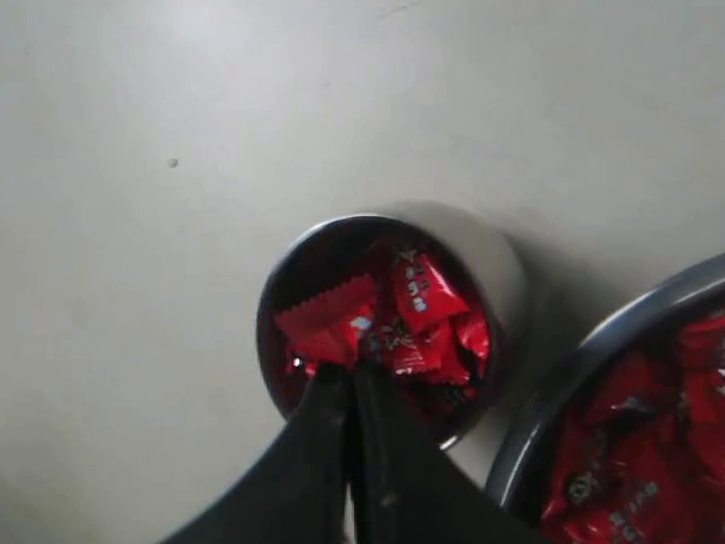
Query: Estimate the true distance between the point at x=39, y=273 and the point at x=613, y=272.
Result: 27.0 cm
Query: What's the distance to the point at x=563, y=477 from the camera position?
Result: 19.1 cm
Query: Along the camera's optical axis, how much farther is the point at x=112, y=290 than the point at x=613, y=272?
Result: 8.3 cm
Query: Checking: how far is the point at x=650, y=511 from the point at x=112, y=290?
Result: 24.0 cm
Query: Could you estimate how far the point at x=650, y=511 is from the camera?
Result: 17.3 cm
